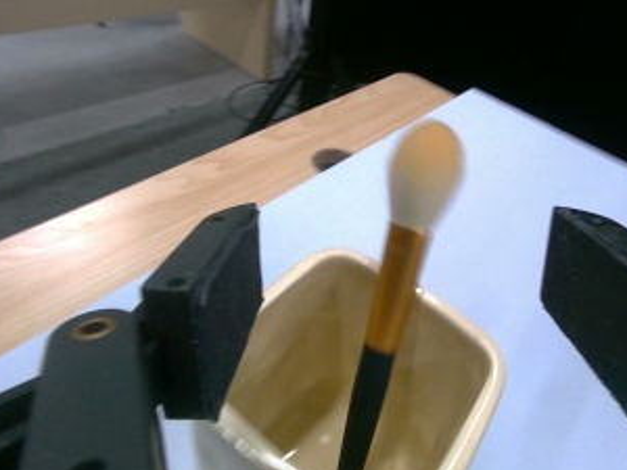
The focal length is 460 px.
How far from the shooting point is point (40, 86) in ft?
5.676

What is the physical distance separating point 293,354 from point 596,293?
136 millimetres

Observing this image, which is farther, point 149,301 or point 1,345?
point 1,345

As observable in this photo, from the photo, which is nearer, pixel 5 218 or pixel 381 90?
pixel 381 90

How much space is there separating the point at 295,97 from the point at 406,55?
62.0 centimetres

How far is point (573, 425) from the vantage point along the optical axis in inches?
10.05

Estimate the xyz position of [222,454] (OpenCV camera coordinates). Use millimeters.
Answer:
(-26, 64, 136)

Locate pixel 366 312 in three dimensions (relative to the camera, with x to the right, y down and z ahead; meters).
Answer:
(0.023, 0.033, 0.190)

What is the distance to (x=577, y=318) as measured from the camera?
87mm

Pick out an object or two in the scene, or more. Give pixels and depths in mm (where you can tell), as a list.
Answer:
- cup [477, 370]: 156 mm
- brush [404, 264]

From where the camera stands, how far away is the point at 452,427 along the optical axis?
0.174 metres

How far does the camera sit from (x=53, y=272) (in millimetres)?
319

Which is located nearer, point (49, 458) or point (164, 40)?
point (49, 458)

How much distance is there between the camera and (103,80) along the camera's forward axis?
5.951 feet

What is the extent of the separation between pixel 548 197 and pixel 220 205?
0.997 feet

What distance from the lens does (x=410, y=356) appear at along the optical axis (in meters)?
0.187

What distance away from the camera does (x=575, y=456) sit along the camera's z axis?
24.2 cm

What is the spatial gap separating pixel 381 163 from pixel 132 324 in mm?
371
